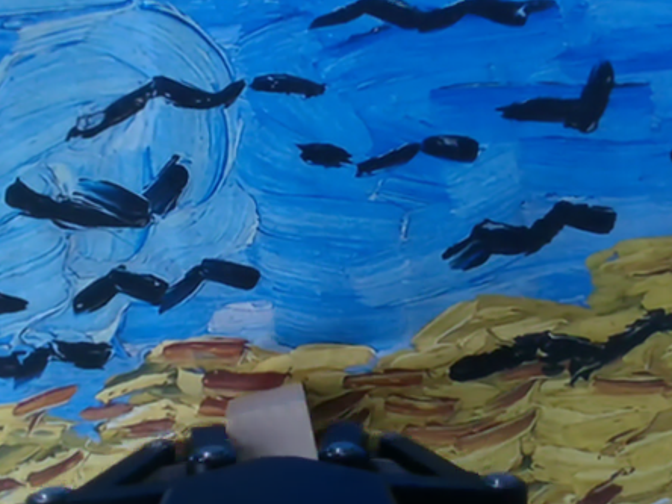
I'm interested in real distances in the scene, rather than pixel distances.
Kindly provide the distance between point (176, 282) and point (189, 409). A rough figure will do.
Answer: 51 mm
How far is point (625, 280) away from point (23, 368)? A rough figure will do.
Answer: 243 mm
Less than 700 mm between the lens and point (268, 297)?
Answer: Yes
Depth estimate for point (625, 280), please. A rough figure will do.
Answer: 285 mm
In this picture, how far from the camera is point (176, 282)? A rough figure will do.
Answer: 268 mm
how far away is point (568, 492) from the camera in this shot
A rough figure will do.
Answer: 284 mm
Checking: how far is point (23, 368) from my camera right now? A rough figure will do.
Answer: 263 mm
Find the distance between point (268, 297) and point (568, 492). A rough figure will do.
Answer: 144 mm
